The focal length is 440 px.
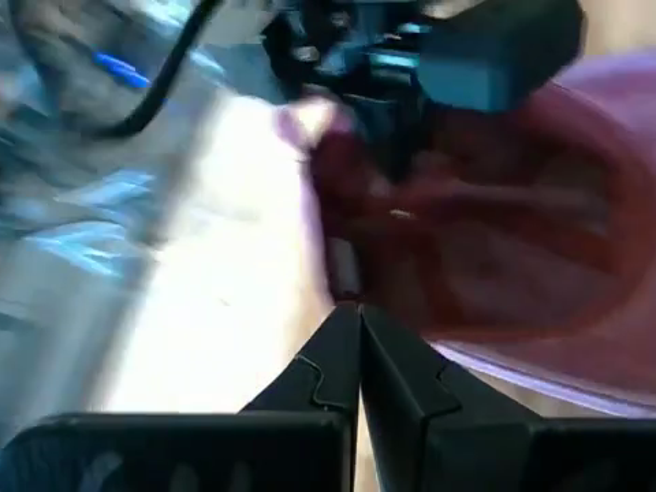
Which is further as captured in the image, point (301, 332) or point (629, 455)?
point (301, 332)

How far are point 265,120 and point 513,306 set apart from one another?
31.9 cm

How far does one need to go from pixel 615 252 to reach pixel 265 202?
0.872ft

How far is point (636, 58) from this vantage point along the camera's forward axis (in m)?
0.24

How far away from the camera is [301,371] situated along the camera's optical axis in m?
0.07

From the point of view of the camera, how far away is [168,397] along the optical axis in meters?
0.35

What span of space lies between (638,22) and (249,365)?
325 millimetres

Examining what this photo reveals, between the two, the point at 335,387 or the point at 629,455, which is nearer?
the point at 629,455

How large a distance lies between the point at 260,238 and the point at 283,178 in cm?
5.8

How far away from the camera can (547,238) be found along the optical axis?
226 mm

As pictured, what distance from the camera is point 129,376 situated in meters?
0.39

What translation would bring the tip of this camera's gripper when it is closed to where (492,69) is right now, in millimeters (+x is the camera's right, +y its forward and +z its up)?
(46, 40, 80)

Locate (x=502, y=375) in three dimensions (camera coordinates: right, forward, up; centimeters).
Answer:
(8.1, 20.4, -6.0)

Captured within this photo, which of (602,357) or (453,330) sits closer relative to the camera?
(602,357)

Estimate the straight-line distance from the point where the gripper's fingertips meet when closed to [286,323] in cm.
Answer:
20.9

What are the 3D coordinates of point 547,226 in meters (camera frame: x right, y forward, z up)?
(0.113, 0.228, 0.010)

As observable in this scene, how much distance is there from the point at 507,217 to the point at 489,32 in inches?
4.44

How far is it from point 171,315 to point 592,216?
0.33 metres

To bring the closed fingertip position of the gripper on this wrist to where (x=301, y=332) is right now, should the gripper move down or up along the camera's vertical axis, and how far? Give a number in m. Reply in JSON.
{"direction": "down", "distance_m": 0.039}

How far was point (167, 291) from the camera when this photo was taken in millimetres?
415

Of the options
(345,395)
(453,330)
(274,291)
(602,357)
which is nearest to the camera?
(345,395)

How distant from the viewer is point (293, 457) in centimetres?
3.5

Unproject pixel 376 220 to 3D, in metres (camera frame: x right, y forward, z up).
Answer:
(0.029, 0.268, 0.015)

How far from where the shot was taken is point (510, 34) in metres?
0.15

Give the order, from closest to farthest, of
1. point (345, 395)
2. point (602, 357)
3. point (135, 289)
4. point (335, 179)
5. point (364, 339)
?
point (345, 395), point (364, 339), point (602, 357), point (335, 179), point (135, 289)

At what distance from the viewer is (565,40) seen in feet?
0.54

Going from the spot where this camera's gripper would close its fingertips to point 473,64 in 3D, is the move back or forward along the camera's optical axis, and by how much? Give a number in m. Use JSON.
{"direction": "forward", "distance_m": 0.044}
